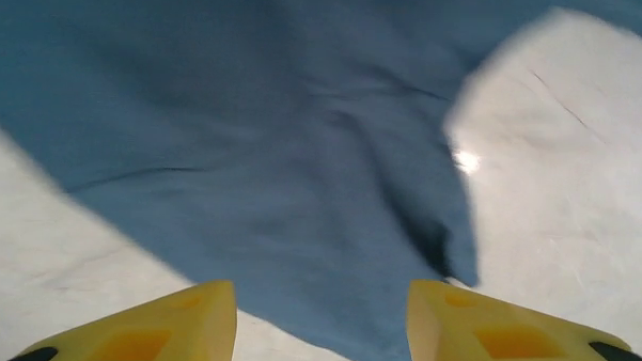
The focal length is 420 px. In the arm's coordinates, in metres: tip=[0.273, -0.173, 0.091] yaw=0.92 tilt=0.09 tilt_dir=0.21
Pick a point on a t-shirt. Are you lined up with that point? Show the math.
T-shirt: pixel (260, 78)
Spot straight below the gripper: (305, 138)
Error right in the picture: about -0.015 m
Error up in the picture: about 0.025 m
Picture right, in the arm's axes = (cos(yaw), sin(yaw)) = (cos(0.92), sin(0.92)) = (0.606, 0.796)
Picture up, in the arm's axes = (-sin(yaw), cos(yaw)) = (-0.796, 0.606)
Move = error right * picture right + error up * picture up = -0.015 * (0.606, 0.796) + 0.025 * (-0.796, 0.606) = (-0.029, 0.003) m
New position = tip + move = (0.273, -0.173) + (-0.029, 0.003) = (0.244, -0.170) m
Length of the move = sqrt((-0.029)^2 + 0.003^2) = 0.029 m
Lined up (within 0.02 m)? 0.029 >= 0.02, so no
